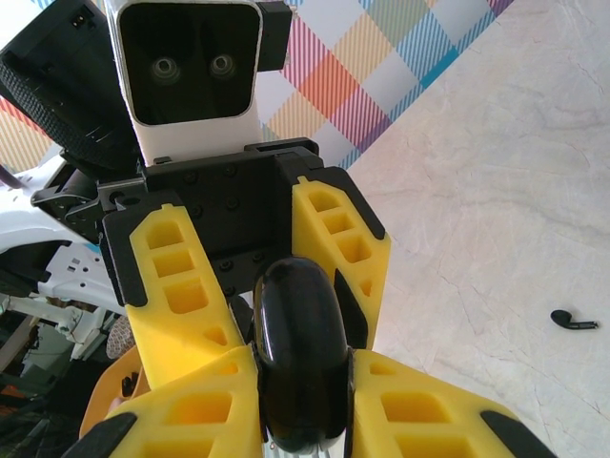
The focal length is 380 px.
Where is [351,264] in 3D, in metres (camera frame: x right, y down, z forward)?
(0.017, 0.011, 0.122)

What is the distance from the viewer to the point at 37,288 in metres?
0.438

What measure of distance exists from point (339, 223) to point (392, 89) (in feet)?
2.215

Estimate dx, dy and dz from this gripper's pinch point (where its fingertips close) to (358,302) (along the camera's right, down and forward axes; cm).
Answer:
(1.6, -1.3, 2.0)

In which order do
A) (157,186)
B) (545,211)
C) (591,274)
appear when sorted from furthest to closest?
(545,211), (591,274), (157,186)

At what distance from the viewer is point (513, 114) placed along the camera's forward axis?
1.639ft

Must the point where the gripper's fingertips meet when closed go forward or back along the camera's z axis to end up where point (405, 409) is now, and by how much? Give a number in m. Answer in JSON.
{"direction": "back", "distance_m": 0.023}

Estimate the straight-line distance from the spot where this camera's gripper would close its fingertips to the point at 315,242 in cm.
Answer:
4.8

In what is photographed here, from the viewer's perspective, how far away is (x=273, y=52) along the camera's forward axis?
13.3 centimetres

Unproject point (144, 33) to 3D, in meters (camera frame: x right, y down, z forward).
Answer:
(-0.042, -0.053, 0.101)

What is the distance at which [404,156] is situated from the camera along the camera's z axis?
0.621 meters

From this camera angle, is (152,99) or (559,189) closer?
(152,99)

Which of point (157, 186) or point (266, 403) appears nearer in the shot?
point (266, 403)

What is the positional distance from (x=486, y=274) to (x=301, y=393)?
0.390m

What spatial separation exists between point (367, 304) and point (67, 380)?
380.0 cm

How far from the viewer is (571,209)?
1.238 feet

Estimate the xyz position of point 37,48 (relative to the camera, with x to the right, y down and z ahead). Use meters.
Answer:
(-0.117, -0.081, 0.165)

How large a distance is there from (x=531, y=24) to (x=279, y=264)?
2.219 feet

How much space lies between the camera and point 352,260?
13.1cm

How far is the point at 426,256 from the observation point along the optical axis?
0.480 m

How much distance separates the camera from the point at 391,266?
51.4cm

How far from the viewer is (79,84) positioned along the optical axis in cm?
17.6

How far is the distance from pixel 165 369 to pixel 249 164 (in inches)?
3.30

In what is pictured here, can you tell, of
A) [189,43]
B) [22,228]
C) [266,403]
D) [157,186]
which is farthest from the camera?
[22,228]

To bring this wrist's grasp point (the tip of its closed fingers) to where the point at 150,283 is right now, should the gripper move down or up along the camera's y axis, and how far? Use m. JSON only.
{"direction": "up", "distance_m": 0.020}

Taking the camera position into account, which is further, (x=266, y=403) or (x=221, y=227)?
(x=221, y=227)

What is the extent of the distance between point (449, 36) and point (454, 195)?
38.4 cm
